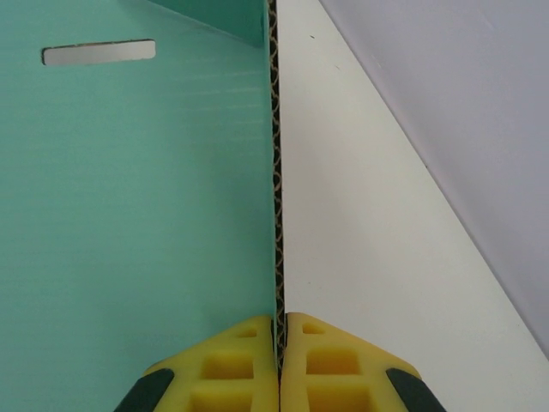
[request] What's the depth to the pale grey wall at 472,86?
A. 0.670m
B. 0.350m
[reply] B. 0.350m
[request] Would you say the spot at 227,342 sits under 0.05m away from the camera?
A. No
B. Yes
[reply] A. No
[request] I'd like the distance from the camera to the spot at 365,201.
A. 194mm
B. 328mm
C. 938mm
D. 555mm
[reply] B. 328mm
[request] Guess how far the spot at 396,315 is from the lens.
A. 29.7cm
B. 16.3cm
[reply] A. 29.7cm
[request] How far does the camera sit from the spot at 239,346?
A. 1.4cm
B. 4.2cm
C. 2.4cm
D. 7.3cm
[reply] D. 7.3cm
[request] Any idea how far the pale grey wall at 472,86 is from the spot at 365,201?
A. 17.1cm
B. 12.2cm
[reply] A. 17.1cm
